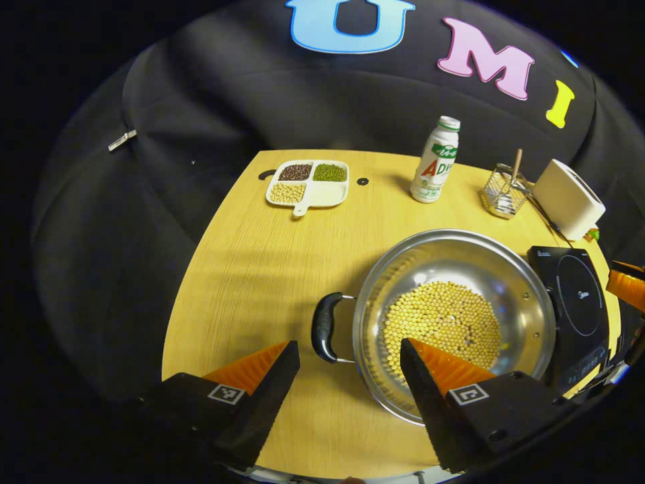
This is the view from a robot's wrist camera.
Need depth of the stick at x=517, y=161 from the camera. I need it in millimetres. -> 317mm
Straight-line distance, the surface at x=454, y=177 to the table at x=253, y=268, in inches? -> 21.2in
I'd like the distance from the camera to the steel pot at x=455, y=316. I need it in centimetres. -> 24.2cm
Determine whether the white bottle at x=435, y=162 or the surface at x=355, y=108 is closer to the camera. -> The white bottle at x=435, y=162
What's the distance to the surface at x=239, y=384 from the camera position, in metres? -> 0.077m
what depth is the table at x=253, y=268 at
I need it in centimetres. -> 31.6cm
